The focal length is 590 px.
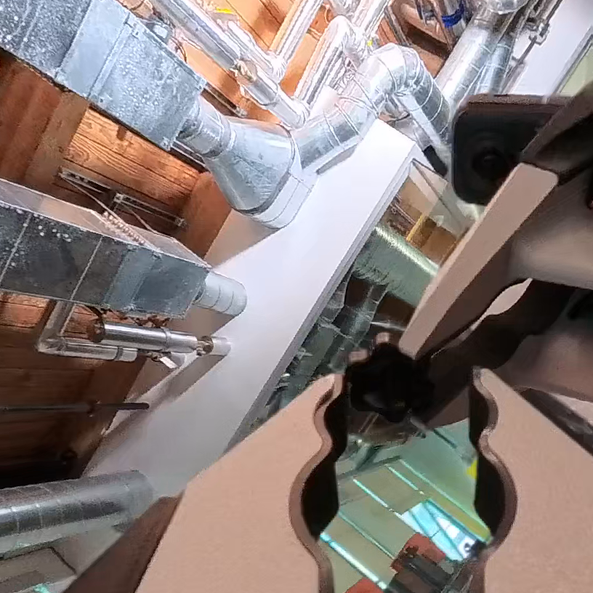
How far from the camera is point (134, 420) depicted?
3831 millimetres

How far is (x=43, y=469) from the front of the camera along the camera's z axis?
3.996m

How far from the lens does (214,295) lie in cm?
333.5

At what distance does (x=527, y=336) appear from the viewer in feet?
0.562

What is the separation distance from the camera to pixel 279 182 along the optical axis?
3225 mm

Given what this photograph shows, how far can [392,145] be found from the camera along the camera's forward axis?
3288mm

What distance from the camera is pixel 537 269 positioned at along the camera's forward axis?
0.144 metres

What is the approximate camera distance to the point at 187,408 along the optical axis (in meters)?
3.662
